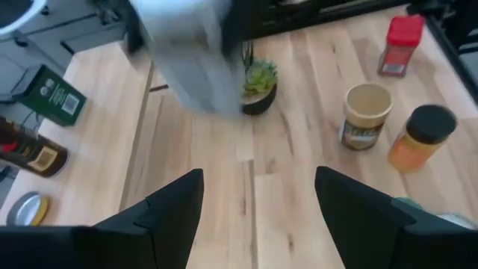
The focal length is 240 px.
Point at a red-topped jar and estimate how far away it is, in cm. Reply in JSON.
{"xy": [405, 29], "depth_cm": 38.7}
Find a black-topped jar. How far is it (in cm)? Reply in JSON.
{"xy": [430, 125], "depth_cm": 27.4}
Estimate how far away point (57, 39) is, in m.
2.526
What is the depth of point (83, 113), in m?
0.393
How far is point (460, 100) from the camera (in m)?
0.392
